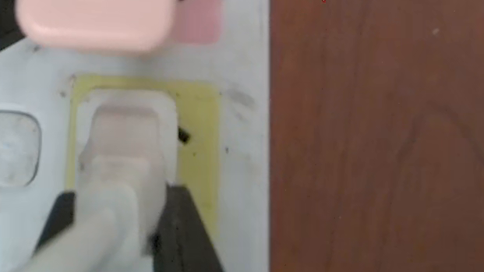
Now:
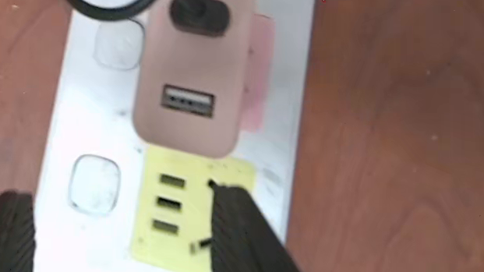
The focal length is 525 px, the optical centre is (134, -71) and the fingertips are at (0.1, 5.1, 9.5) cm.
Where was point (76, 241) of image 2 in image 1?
out of view
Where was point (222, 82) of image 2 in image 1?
out of view
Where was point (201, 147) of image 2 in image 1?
[124, 34]
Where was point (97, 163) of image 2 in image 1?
[7, 120]
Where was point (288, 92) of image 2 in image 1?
out of view
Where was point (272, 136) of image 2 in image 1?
[235, 43]
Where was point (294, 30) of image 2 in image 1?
out of view
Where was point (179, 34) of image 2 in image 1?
out of view
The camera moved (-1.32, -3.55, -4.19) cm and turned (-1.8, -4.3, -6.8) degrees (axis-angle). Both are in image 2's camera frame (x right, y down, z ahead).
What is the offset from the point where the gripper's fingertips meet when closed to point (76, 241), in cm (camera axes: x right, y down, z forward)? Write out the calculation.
Match in image 1: out of view, so can't triangulate
Depth: about 16.4 cm
Right of the camera: about -1.8 cm
Down from the camera: about 9.1 cm
Offset = (right, down, depth) - fingertips = (-1.8, 9.1, 16.4) - (0.1, 5.1, 9.5) = (-1.9, 4.0, 6.9) cm
If I closed now, would that point be between the fingertips? no
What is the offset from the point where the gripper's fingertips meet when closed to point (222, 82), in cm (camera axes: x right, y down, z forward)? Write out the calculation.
Match in image 1: out of view, so can't triangulate
Depth: about 12.6 cm
Right of the camera: about 2.1 cm
Down from the camera: about 3.4 cm
Offset = (right, down, depth) - fingertips = (2.1, 3.4, 12.6) - (0.1, 5.1, 9.5) = (2.0, -1.7, 3.1) cm
If I closed now, would that point be between the fingertips? no
